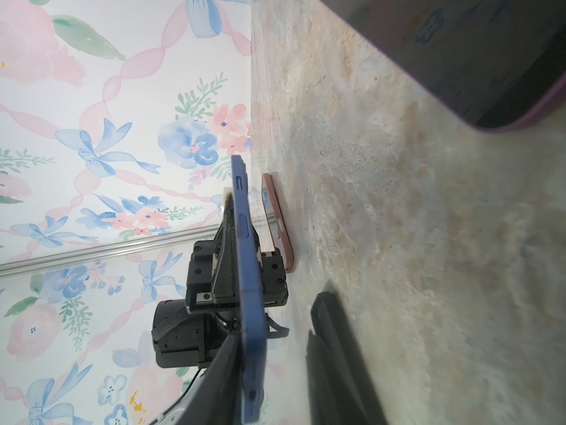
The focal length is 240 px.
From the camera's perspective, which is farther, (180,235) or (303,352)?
(180,235)

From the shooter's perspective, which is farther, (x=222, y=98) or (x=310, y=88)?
(x=222, y=98)

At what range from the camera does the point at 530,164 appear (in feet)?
0.217

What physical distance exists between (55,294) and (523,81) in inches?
42.67

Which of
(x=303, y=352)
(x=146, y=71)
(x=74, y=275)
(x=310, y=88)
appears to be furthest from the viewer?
(x=74, y=275)

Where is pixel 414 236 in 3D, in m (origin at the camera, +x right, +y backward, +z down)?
(0.059, -0.110, 0.010)

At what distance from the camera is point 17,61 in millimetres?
353

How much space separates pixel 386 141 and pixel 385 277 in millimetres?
69

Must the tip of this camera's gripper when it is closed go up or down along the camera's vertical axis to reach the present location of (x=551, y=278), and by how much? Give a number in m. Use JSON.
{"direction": "up", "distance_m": 0.035}

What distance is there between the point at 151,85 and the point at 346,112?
0.435 meters

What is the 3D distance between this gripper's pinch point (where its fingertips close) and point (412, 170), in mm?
91

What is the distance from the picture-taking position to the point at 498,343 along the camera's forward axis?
0.267 feet

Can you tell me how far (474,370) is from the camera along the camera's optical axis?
91 millimetres

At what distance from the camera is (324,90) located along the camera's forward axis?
6.71 inches

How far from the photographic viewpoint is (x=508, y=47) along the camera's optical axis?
0.198 feet

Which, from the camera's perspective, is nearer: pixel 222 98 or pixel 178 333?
pixel 178 333

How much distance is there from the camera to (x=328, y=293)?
21.3cm

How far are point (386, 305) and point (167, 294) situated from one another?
0.820 metres

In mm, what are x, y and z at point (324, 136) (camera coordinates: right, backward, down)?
(31, -183, -54)

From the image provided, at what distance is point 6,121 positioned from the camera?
41.7 cm

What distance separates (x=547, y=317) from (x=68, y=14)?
0.543m

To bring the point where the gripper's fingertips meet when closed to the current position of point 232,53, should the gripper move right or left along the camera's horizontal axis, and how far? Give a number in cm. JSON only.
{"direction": "left", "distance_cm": 8.7}

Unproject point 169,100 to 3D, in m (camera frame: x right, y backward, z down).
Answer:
(-0.227, -0.465, -0.209)

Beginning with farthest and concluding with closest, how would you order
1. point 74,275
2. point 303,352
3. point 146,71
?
point 74,275 → point 146,71 → point 303,352

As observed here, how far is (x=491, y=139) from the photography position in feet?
0.244

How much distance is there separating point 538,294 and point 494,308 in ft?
0.049

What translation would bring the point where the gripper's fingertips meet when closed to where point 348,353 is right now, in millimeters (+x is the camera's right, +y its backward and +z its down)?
(55, -89, 50)
